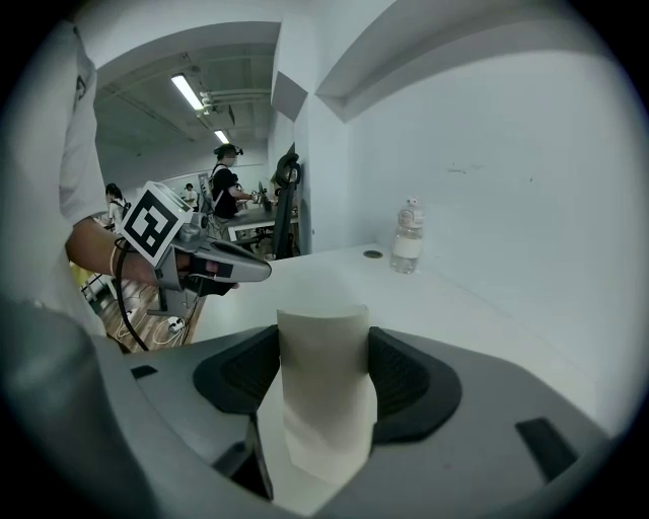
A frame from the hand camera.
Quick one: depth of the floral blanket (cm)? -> I don't see any floral blanket in this image.
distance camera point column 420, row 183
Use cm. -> The camera is 36.1 centimeters from point column 420, row 183.
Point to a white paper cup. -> column 323, row 390
